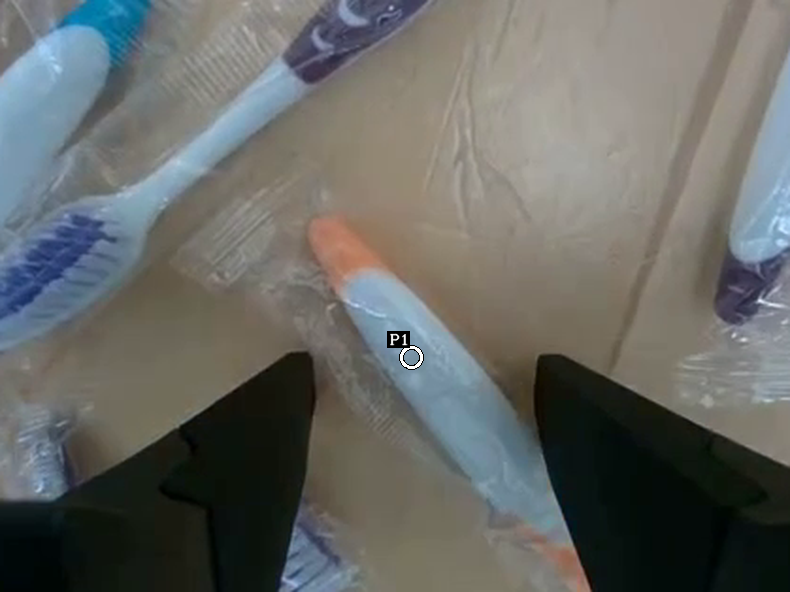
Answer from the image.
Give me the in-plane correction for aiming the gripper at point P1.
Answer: Left: 0.3 centimetres, up: 0.8 centimetres
